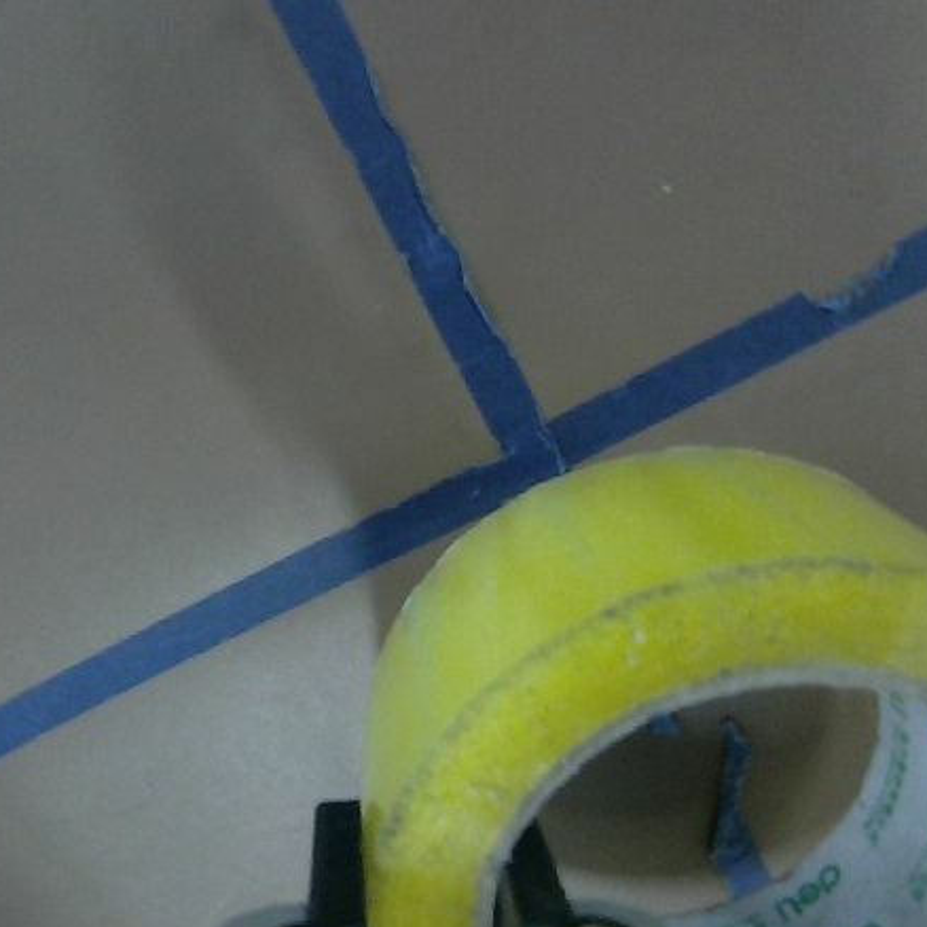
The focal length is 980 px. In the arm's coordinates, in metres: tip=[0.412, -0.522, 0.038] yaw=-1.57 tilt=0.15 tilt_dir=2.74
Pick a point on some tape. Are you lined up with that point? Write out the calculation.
Tape: at (648, 587)
Where the gripper would land: (421, 862)
Gap right in the image ≈ 0.028 m
Gap up in the image ≈ 0.055 m
Image right, in the arm's axes = (cos(yaw), sin(yaw)) = (cos(-1.57), sin(-1.57)) = (0.001, -1.000)
Image up, in the arm's axes = (-sin(yaw), cos(yaw)) = (1.000, 0.001)
Move = gap right × image right + gap up × image up = 0.028 × (0.001, -1.000) + 0.055 × (1.000, 0.001) = (0.055, -0.028) m
Goal = tip + move = (0.412, -0.522) + (0.055, -0.028) = (0.467, -0.550) m
Length of the move = √(0.055² + (-0.028)²) = 0.062 m
Lined up (within 0.02 m)? 0.062 ≥ 0.02, so no
